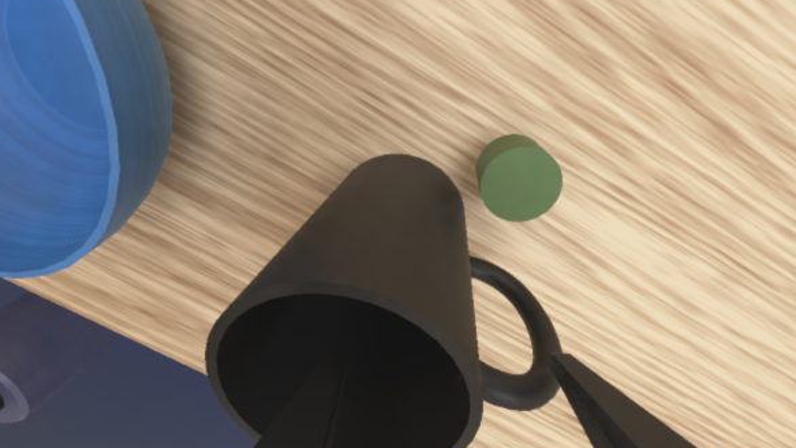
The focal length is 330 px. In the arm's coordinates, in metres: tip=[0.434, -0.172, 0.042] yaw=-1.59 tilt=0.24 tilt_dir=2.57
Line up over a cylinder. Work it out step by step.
Cylinder: at (518, 178)
Going straight down, the gripper lands at: (449, 237)
Offset right in the picture ~ 0.024 m
Offset up in the picture ~ 0.040 m
Picture right, in the arm's axes = (cos(yaw), sin(yaw)) = (cos(-1.59), sin(-1.59)) = (-0.019, -1.000)
Picture up, in the arm's axes = (-sin(yaw), cos(yaw)) = (1.000, -0.019)
Move = offset right * picture right + offset up * picture up = 0.024 * (-0.019, -1.000) + 0.040 * (1.000, -0.019) = (0.040, -0.025) m
Goal = tip + move = (0.434, -0.172) + (0.040, -0.025) = (0.474, -0.197) m
Length of the move = sqrt(0.040**2 + (-0.025)**2) = 0.047 m
Lined up before moving (within 0.02 m)? 0.047 >= 0.02, so no
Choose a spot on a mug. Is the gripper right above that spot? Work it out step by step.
Mug: at (392, 358)
Going straight down, the gripper lands at: (449, 237)
Offset right in the picture ~ -0.021 m
Offset up in the picture ~ -0.024 m
Picture right, in the arm's axes = (cos(yaw), sin(yaw)) = (cos(-1.59), sin(-1.59)) = (-0.019, -1.000)
Picture up, in the arm's axes = (-sin(yaw), cos(yaw)) = (1.000, -0.019)
Move = offset right * picture right + offset up * picture up = -0.021 * (-0.019, -1.000) + (-0.024) * (1.000, -0.019) = (-0.024, 0.021) m
Goal = tip + move = (0.434, -0.172) + (-0.024, 0.021) = (0.410, -0.151) m
Length of the move = sqrt((-0.024)**2 + 0.021**2) = 0.032 m
Lined up (within 0.02 m)? 0.032 >= 0.02, so no
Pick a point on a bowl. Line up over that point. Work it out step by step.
Bowl: at (53, 89)
Going straight down, the gripper lands at: (449, 237)
Offset right in the picture ~ -0.202 m
Offset up in the picture ~ 0.066 m
Picture right, in the arm's axes = (cos(yaw), sin(yaw)) = (cos(-1.59), sin(-1.59)) = (-0.019, -1.000)
Picture up, in the arm's axes = (-sin(yaw), cos(yaw)) = (1.000, -0.019)
Move = offset right * picture right + offset up * picture up = -0.202 * (-0.019, -1.000) + 0.066 * (1.000, -0.019) = (0.070, 0.201) m
Goal = tip + move = (0.434, -0.172) + (0.070, 0.201) = (0.504, 0.029) m
Length of the move = sqrt(0.070**2 + 0.201**2) = 0.213 m
Lined up before moving (within 0.02 m)? 0.213 >= 0.02, so no
